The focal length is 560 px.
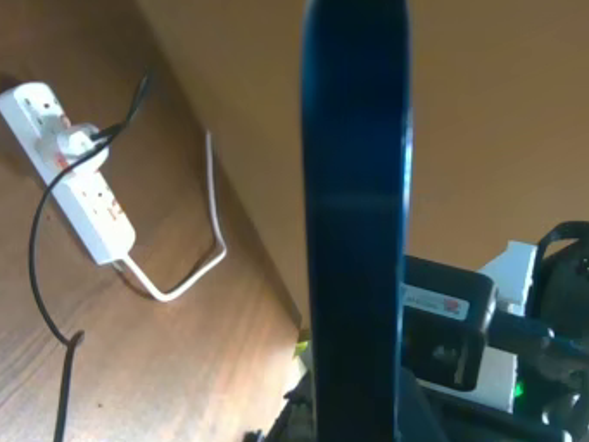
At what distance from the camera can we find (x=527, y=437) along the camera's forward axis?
0.675ft

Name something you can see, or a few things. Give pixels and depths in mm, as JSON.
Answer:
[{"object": "phone", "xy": [353, 161], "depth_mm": 51}]

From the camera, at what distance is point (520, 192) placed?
90.5cm

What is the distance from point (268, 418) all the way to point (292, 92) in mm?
530

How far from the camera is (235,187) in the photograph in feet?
3.457

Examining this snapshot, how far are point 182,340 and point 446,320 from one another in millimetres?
622

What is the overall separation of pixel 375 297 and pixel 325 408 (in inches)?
0.57

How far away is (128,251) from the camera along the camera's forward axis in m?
0.722

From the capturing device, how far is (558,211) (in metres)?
0.901

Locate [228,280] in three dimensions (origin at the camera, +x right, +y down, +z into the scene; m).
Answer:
(-0.100, 0.094, 0.924)

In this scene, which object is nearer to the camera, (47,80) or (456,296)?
(456,296)

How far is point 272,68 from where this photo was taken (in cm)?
94.3

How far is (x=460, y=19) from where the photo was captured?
825mm

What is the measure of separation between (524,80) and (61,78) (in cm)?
65.0

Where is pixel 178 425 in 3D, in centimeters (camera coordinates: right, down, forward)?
(-13.4, 24.3, 70.3)

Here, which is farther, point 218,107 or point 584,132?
point 218,107

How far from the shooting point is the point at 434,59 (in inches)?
33.76
